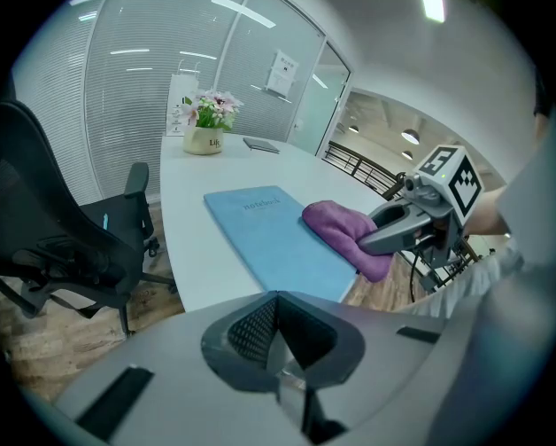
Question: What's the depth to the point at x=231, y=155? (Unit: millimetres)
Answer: Looks like 395mm.

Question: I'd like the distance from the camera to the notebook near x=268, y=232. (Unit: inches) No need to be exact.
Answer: Estimated at 6in.

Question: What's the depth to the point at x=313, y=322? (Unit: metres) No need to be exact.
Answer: The point at x=313, y=322 sits about 0.06m away.

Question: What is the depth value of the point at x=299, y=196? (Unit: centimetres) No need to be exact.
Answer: That's 29cm.

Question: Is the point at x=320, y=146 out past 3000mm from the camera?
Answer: no

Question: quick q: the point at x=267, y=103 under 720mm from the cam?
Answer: no

